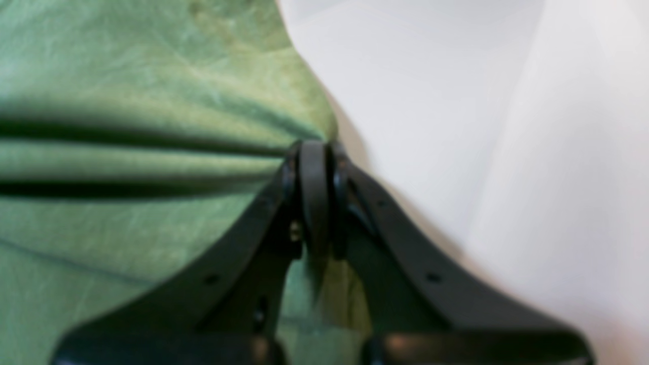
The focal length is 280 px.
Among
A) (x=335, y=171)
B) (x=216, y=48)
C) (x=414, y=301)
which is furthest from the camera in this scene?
(x=216, y=48)

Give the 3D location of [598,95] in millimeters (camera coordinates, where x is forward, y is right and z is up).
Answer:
(152, 151, 48)

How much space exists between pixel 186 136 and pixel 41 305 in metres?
0.095

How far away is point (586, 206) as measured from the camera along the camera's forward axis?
144 mm

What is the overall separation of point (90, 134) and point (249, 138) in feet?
0.228

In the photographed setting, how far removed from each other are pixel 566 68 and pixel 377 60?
0.107 metres

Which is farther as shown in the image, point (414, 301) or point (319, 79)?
point (319, 79)

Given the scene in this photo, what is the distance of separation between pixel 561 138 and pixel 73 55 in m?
0.244

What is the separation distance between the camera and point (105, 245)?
117 millimetres

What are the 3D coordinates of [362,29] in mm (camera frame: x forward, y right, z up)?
(144, 19, 79)

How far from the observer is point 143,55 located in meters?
0.127

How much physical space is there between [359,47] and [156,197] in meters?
0.120

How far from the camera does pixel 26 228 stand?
0.116m

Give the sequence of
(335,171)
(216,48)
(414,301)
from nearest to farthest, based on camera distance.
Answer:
1. (414,301)
2. (335,171)
3. (216,48)

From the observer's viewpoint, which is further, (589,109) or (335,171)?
(589,109)

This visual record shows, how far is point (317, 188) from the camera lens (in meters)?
0.093

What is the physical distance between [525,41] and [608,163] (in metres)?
0.080

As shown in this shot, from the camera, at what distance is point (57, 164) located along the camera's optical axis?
11.8 centimetres

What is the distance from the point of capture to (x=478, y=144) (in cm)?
14.2

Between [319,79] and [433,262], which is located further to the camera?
[319,79]

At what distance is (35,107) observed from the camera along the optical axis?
0.118 metres

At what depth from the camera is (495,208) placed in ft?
0.456

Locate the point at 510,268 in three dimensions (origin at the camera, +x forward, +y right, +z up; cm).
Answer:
(13.6, 9.1, -4.2)
